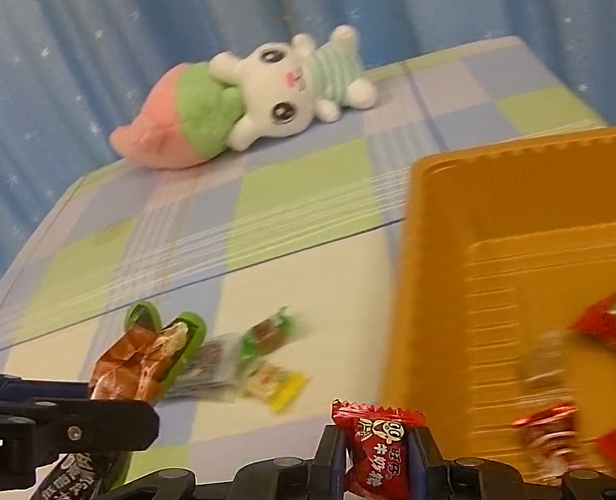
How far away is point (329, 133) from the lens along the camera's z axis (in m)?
0.615

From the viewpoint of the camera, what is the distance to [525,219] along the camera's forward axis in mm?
351

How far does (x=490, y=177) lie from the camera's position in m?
0.347

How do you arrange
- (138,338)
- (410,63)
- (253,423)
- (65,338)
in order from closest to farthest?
1. (138,338)
2. (253,423)
3. (65,338)
4. (410,63)

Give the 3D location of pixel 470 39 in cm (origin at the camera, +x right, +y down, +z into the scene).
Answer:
(24.4, -33.9, 75.0)

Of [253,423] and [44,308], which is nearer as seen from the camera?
[253,423]

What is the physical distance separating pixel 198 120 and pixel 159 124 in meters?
0.050

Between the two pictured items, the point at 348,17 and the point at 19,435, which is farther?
the point at 348,17

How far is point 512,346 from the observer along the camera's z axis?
28.9 centimetres

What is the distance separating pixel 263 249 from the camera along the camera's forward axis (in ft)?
1.548

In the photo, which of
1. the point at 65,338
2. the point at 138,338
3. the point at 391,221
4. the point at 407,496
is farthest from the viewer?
the point at 65,338

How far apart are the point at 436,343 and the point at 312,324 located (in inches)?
4.97

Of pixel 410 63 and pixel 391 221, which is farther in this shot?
pixel 410 63

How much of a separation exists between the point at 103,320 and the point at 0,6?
679 mm

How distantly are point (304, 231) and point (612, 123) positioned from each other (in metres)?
0.746

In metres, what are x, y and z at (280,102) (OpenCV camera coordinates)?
(-0.036, -0.177, 0.612)

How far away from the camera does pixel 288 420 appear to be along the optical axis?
0.315 meters

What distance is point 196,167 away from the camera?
0.694 m

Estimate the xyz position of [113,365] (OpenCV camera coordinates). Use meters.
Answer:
(-0.077, 0.043, 0.192)

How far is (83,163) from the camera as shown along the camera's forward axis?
95.6cm

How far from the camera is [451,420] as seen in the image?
247mm

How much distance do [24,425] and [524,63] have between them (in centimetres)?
66.0
